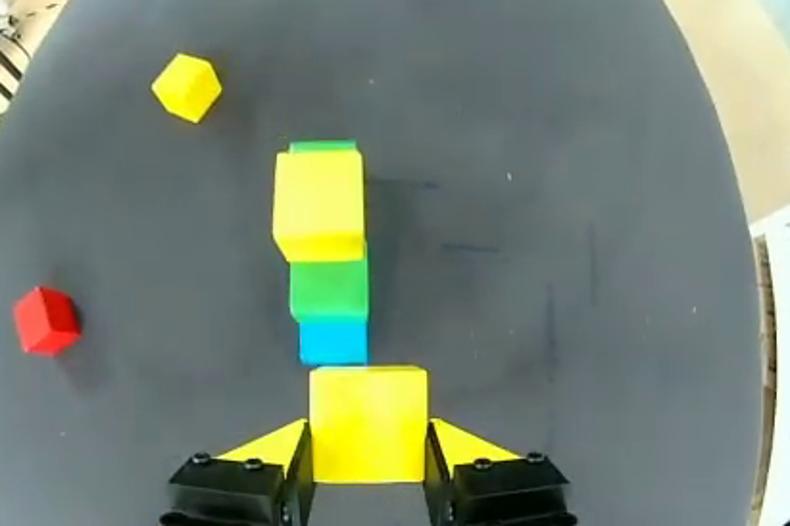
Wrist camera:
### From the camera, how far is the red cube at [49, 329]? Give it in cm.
The camera is 17.2 cm from the red cube at [49, 329].

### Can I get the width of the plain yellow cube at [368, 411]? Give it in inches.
About 1.2 in across.

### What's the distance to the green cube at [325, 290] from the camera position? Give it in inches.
The depth is 6.1 in.

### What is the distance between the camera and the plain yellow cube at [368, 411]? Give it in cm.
About 9.9 cm from the camera.

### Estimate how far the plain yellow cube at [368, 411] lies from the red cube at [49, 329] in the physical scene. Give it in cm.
Close to 20.1 cm.

